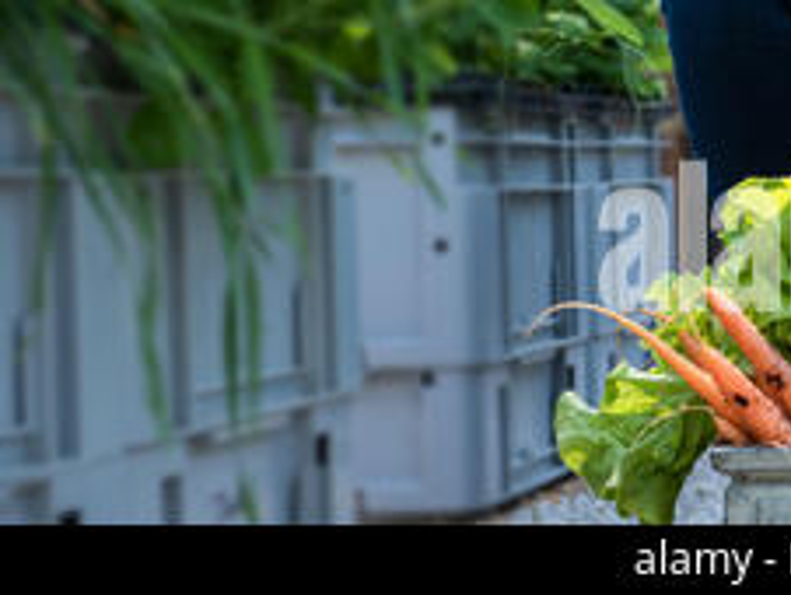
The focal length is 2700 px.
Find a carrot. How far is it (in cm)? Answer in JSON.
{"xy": [659, 351], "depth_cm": 209.9}
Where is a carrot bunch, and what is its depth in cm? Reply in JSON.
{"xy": [761, 393], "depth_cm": 210.2}
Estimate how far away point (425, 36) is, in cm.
163.6
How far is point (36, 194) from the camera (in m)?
1.59
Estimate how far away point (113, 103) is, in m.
1.57
